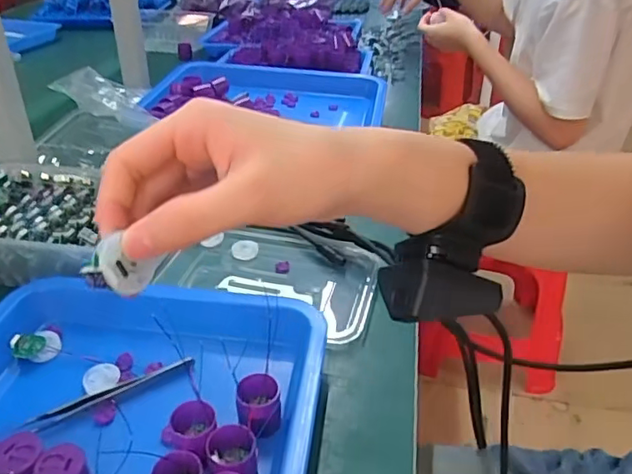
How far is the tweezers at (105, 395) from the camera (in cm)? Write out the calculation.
Opposite edges: (22, 430), (191, 357)
Physical span across the view ≈ 13.1 cm
Span in pixels = √((191 − 22)² + (430 − 357)²) = 184 px
Focal length ≈ 560 px
Depth = focal length × physical span / span in pixels = 560 × 13.1 / 184 = 39.9 cm
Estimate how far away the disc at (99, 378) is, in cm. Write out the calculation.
Opposite edges: (81, 383), (120, 371)
Physical span across the view ≈ 3.0 cm
Span in pixels = √((120 − 81)² + (383 − 371)²) = 41 px
Depth = focal length × physical span / span in pixels = 560 × 3.0 / 41 = 41.0 cm
